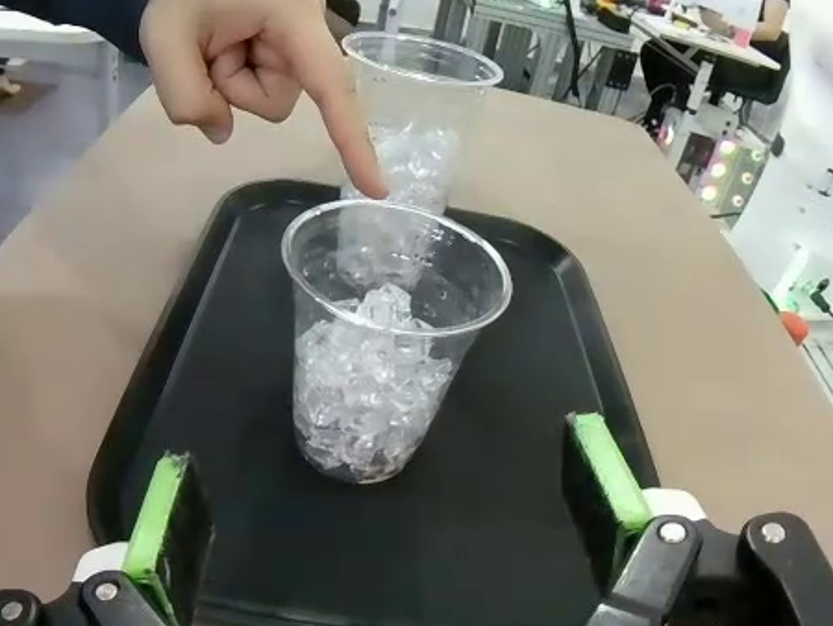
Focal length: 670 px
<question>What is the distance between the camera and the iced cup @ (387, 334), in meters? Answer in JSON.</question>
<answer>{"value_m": 0.228}</answer>
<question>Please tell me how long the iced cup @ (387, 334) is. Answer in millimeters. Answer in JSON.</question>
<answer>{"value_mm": 113}</answer>
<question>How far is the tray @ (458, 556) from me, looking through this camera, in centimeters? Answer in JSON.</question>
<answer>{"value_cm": 27.1}</answer>
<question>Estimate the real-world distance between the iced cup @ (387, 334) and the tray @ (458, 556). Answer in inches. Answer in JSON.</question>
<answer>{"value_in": 4.7}</answer>
